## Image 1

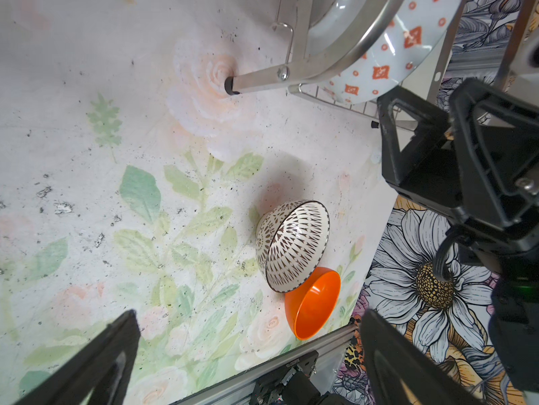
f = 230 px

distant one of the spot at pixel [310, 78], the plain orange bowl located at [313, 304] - The plain orange bowl located at [313, 304]
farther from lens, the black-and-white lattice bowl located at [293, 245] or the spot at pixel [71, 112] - The black-and-white lattice bowl located at [293, 245]
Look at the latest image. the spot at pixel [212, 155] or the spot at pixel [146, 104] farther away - The spot at pixel [212, 155]
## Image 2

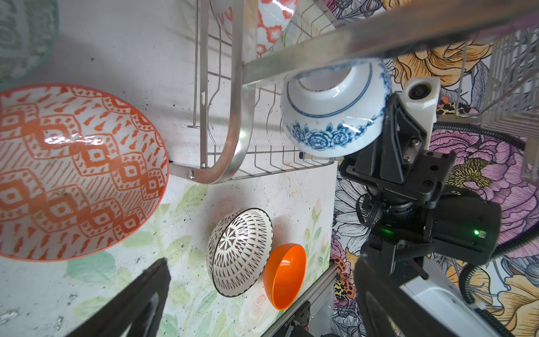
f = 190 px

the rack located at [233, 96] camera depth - 116 millimeters
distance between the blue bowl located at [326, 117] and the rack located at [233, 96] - 91 millimeters
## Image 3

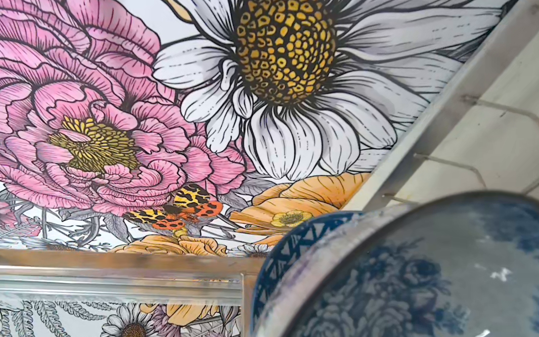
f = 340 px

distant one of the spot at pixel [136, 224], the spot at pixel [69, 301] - The spot at pixel [69, 301]
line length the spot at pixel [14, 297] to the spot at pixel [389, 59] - 837 millimeters
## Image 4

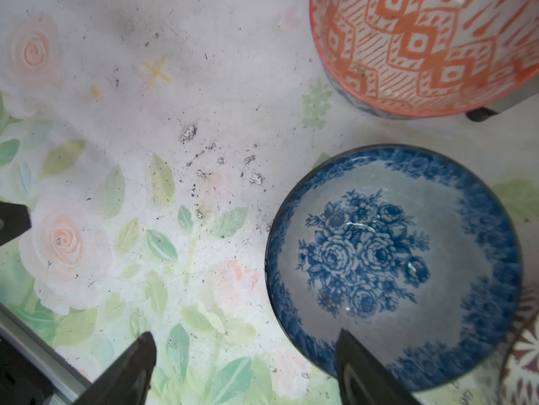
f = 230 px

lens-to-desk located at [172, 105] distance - 192 millimeters
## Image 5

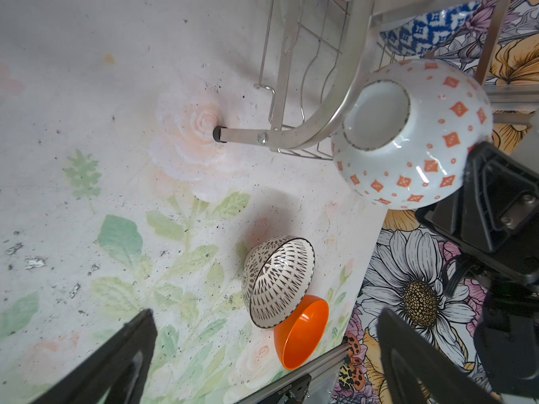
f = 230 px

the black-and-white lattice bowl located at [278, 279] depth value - 339 millimeters
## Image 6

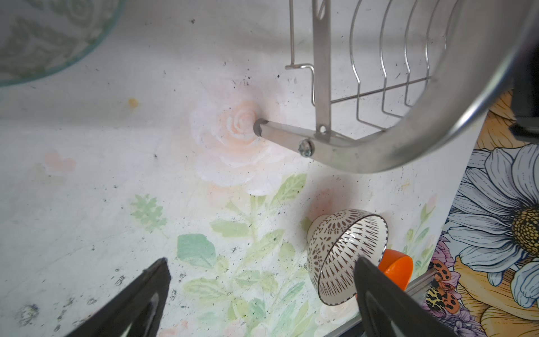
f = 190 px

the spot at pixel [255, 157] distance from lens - 190 millimeters
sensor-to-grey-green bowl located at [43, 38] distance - 97 millimeters
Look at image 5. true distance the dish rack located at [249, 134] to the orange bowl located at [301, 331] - 348 millimeters
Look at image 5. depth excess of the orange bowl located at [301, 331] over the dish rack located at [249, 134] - 217 millimeters
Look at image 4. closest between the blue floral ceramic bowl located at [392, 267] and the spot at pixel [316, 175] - The spot at pixel [316, 175]
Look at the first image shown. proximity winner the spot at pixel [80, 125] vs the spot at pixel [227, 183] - The spot at pixel [80, 125]
